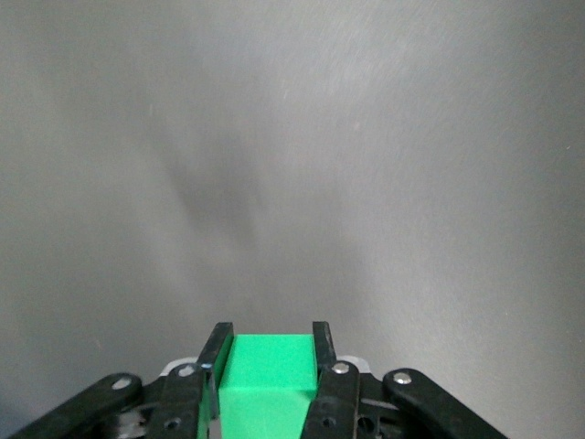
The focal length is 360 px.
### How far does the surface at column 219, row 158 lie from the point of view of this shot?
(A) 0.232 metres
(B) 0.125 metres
(A)

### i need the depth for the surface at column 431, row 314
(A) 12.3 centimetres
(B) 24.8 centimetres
(B)

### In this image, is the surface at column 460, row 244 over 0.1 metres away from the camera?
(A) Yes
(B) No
(A)

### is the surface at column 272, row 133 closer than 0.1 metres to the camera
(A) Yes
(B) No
(B)

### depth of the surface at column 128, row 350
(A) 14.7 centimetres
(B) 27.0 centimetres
(B)

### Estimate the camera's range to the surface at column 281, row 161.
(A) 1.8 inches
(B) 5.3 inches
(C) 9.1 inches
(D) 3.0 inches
(C)

